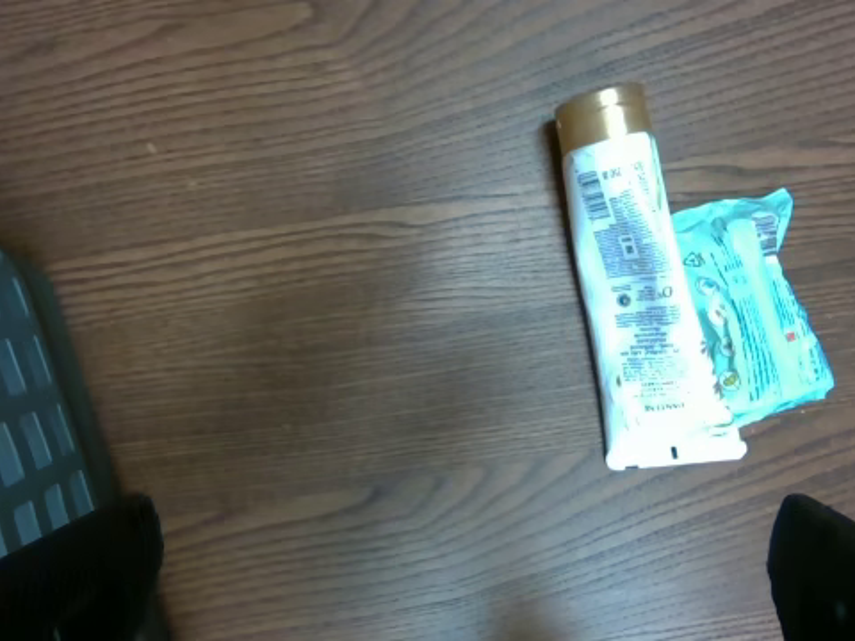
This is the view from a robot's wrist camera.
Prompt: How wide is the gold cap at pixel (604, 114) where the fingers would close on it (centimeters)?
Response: Roughly 2.6 centimeters.

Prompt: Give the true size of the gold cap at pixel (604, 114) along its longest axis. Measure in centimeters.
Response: Roughly 4.6 centimeters.

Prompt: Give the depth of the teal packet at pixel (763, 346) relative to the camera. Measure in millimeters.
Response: Roughly 318 millimeters.

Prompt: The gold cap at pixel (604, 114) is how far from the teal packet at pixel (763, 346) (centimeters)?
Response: Roughly 15.4 centimeters.

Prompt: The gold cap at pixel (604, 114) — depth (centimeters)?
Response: Roughly 29.3 centimeters.

